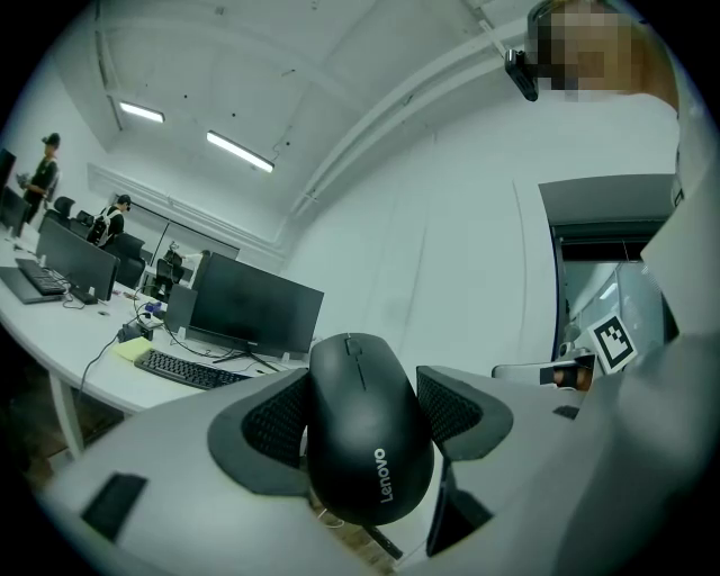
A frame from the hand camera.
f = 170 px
**Question:** Does the black Lenovo mouse lie beyond 4cm of the camera? True or false?
**Answer:** True

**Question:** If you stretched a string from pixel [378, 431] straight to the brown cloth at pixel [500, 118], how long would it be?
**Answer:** This photo doesn't show any brown cloth.

**Question:** I want to know how far pixel [447, 302] is from the camera.
**Answer:** 66.4cm

